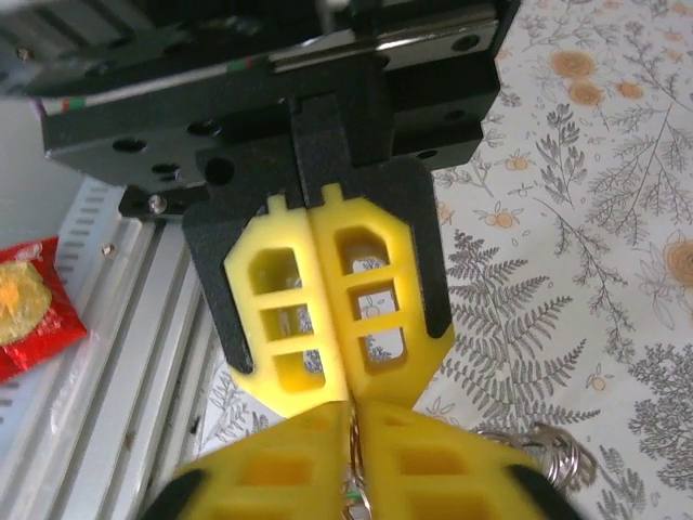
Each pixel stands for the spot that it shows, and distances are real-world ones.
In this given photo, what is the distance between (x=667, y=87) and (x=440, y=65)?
387 millimetres

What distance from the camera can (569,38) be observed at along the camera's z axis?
411 mm

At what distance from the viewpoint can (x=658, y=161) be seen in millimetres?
330

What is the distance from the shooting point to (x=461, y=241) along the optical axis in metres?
0.308

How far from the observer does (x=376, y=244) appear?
0.097 m

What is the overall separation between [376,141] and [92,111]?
0.201 ft

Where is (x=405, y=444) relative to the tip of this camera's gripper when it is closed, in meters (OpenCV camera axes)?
(0.008, -0.005, -0.023)

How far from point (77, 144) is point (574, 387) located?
0.897 feet

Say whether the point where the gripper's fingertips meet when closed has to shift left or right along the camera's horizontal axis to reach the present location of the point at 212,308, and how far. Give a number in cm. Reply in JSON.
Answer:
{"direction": "left", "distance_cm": 3.2}

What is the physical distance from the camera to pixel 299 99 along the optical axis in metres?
0.089

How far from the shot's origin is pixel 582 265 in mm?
292

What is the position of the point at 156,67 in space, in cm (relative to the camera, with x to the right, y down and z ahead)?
(-4.0, -4.0, 8.7)

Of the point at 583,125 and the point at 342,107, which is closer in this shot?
the point at 342,107

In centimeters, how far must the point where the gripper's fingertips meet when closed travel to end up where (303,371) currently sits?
1.8

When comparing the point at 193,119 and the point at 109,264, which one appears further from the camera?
the point at 109,264

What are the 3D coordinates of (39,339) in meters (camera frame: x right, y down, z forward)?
(-0.203, 0.052, 0.273)

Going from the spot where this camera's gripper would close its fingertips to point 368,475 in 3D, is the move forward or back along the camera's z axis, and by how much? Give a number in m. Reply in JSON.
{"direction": "back", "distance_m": 0.031}

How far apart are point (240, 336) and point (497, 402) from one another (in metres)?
0.205

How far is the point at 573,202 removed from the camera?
317mm

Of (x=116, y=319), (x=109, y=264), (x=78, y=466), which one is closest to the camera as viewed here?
(x=78, y=466)

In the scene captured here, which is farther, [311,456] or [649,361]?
[649,361]

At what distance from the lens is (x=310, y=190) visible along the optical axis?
0.294 feet

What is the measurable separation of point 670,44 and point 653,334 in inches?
11.90

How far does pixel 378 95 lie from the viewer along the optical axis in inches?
3.48

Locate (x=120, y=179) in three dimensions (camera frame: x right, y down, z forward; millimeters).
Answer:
(-57, -20, 105)

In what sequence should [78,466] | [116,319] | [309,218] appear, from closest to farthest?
1. [309,218]
2. [78,466]
3. [116,319]

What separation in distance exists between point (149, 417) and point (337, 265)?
23.4 centimetres
